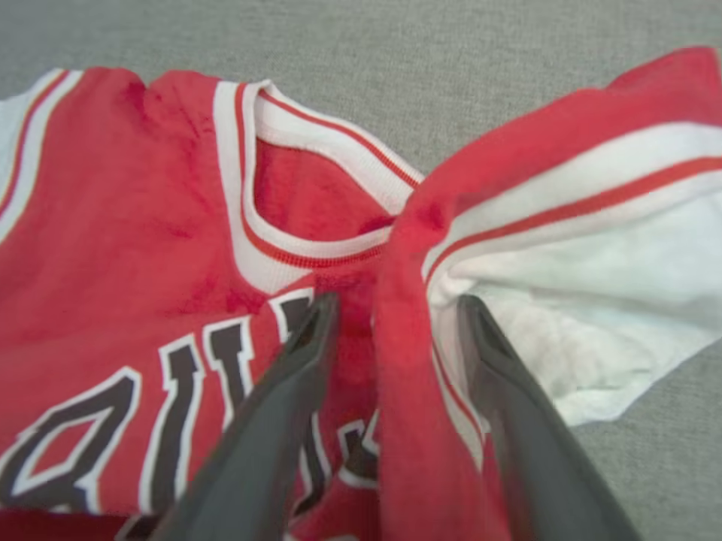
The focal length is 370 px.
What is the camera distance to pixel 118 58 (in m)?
0.159

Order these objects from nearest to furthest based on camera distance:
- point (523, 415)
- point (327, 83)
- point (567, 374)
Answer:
point (523, 415)
point (567, 374)
point (327, 83)

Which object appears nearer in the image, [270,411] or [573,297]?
[270,411]

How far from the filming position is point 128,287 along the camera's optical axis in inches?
4.82

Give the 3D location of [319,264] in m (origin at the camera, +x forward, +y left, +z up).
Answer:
(0.114, 0.013, 0.002)

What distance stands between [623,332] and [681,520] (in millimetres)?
57

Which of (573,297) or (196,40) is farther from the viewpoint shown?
(196,40)

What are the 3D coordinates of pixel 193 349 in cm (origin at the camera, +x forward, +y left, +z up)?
(10.8, 4.8, -2.3)

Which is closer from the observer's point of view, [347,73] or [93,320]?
[93,320]

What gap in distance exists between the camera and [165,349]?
10.9 cm

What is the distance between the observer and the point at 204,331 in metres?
0.110

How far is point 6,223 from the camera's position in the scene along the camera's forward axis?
12.8 centimetres

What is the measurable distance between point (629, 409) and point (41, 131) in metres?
0.220

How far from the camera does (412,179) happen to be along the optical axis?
0.125m

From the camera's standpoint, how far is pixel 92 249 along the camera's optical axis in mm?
125

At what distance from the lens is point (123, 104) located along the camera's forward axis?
13.9 centimetres

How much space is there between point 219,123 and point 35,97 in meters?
0.074

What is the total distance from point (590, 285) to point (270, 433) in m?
0.091

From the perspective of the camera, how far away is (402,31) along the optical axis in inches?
6.26

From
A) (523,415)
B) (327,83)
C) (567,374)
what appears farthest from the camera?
(327,83)

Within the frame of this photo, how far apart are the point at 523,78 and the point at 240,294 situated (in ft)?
0.457

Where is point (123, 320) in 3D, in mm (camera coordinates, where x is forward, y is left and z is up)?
(119, 75, -16)

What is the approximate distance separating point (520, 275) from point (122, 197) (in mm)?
133
